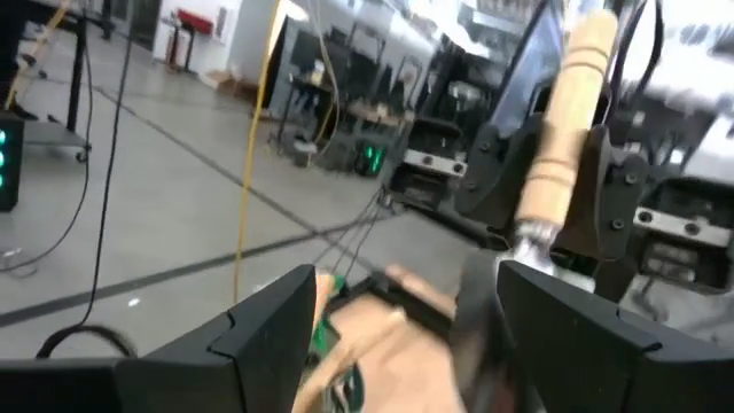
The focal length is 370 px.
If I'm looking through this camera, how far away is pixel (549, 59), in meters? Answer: 0.986
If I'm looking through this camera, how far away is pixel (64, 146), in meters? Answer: 2.621
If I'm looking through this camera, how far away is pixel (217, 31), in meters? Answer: 5.769
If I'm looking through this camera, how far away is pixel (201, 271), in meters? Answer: 1.980
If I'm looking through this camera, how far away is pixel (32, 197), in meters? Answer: 2.008
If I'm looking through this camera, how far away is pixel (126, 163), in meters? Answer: 2.818
